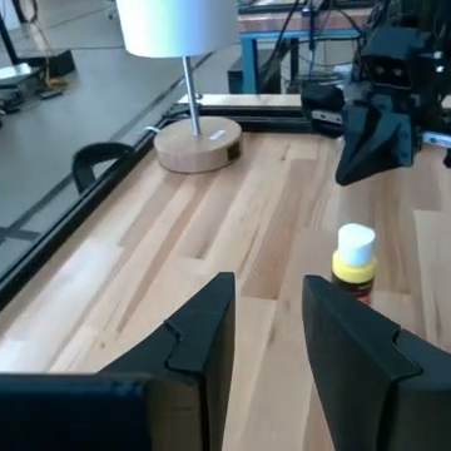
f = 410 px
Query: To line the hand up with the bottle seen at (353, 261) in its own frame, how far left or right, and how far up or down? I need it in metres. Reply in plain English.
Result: In the end effector's frame, pointing the fingers straight at the bottle seen at (353, 261) calls for a shift of 0.081 m to the right and 0.073 m down.
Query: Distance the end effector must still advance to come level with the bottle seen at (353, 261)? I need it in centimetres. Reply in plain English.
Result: The forward distance from the fingertips along the approach axis to the bottle seen at (353, 261) is 18.5 cm.
